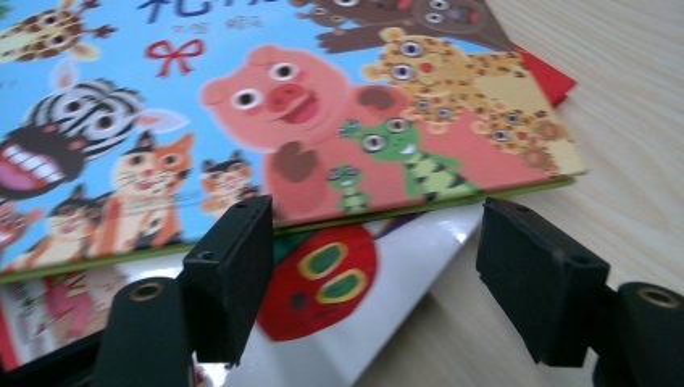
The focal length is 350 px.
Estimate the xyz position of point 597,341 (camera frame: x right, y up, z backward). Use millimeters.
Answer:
(46, -27, -63)

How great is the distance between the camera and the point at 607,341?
60 mm

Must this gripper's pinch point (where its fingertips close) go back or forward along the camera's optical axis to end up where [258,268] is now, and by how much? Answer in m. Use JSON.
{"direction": "back", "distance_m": 0.034}

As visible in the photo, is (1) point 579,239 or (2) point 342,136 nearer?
(2) point 342,136

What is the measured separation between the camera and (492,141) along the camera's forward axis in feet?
0.33

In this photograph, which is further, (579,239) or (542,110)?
(579,239)

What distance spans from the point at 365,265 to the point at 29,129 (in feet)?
0.35

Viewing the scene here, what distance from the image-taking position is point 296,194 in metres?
0.09

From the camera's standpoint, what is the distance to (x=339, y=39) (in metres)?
0.13

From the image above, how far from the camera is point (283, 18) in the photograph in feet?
0.45

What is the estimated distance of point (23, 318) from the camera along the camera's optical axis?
9.9 cm

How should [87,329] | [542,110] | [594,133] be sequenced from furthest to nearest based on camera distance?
[594,133], [542,110], [87,329]

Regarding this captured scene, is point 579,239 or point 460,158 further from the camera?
point 579,239

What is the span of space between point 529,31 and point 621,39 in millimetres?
47

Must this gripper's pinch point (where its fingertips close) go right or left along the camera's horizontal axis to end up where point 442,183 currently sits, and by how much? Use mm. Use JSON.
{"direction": "right", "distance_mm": 22}

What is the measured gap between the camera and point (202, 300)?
0.06 metres

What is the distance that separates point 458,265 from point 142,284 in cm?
10.3

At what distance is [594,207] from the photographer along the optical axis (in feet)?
0.46

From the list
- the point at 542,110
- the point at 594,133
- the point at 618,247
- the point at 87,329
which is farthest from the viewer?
the point at 594,133

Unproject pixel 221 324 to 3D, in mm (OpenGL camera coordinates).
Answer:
(-22, -24, -64)

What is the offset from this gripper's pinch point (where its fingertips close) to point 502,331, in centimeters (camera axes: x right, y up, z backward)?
(4.5, -4.0, -0.4)

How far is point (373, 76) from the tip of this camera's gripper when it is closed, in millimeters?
46

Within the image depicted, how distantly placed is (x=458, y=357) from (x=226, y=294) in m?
0.09

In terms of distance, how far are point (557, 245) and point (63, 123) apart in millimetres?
134

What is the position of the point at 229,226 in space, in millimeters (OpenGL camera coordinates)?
(-24, -7, -74)

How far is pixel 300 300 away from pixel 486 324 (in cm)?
6.5

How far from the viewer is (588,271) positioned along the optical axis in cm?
6.1
